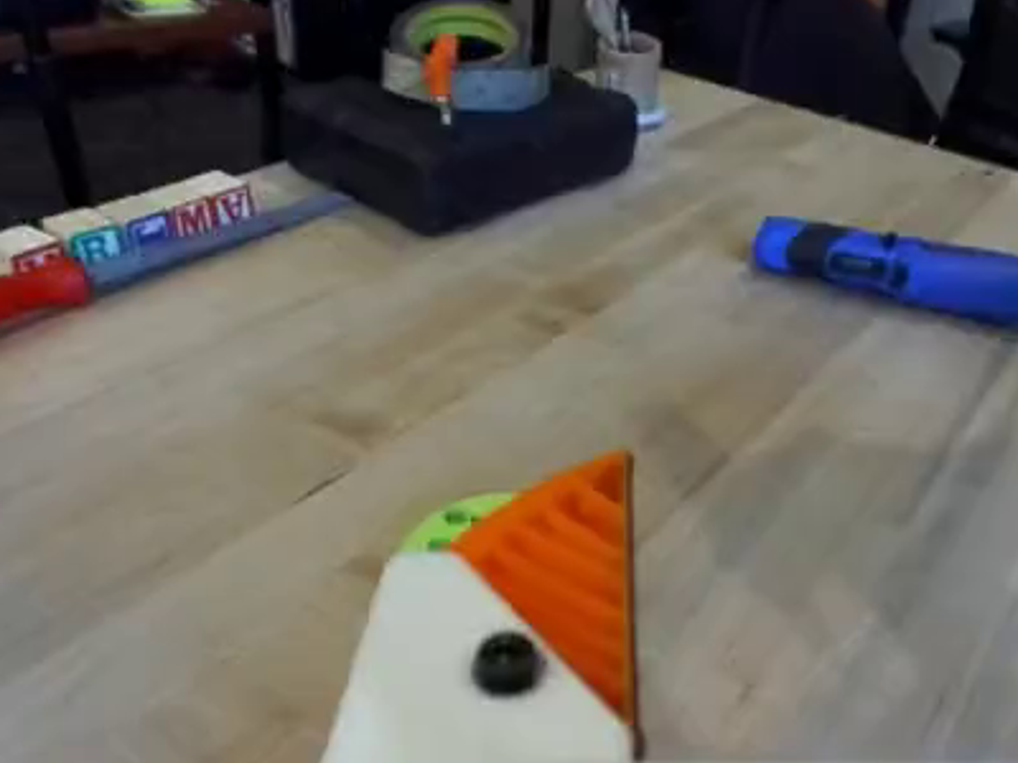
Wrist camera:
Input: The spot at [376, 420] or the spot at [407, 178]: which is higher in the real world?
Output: the spot at [407, 178]
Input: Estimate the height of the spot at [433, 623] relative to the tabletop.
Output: 21 centimetres
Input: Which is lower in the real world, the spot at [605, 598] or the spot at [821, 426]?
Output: the spot at [821, 426]
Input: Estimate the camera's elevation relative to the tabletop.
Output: 28 centimetres
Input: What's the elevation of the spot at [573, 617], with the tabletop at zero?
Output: 21 centimetres
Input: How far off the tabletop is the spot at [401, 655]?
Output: 21 centimetres
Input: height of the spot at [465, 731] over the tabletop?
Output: 21 centimetres
